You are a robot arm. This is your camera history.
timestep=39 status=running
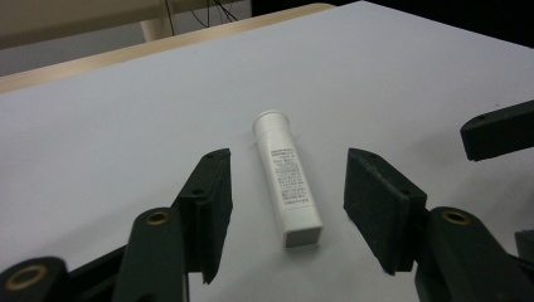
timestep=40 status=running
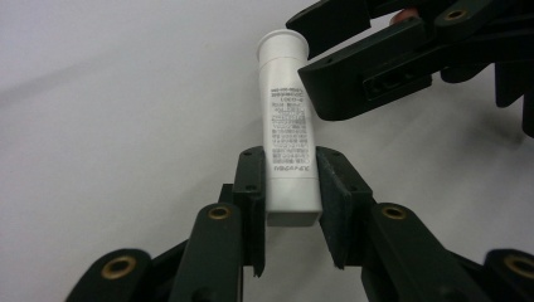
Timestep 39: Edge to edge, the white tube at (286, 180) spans 2.0 cm.
